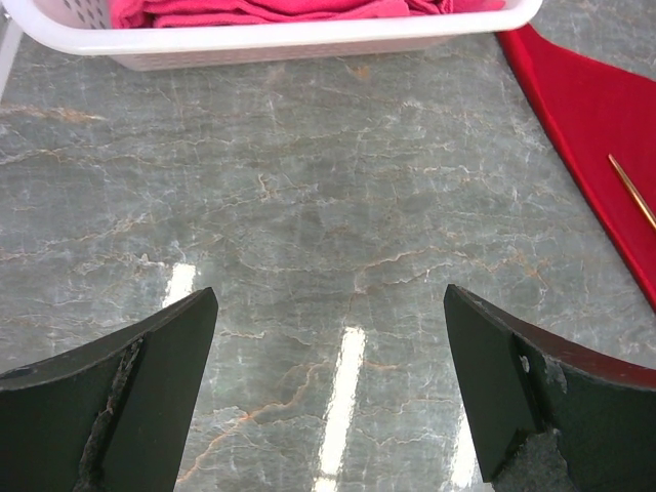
- From this vantage point, how far off is the basket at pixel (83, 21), in inches? Leave out the unit.
= 10.4
- How far left or right should I steer the arm to line up with the basket, in inches? Leave out the unit. Positive means right.
= -6.5
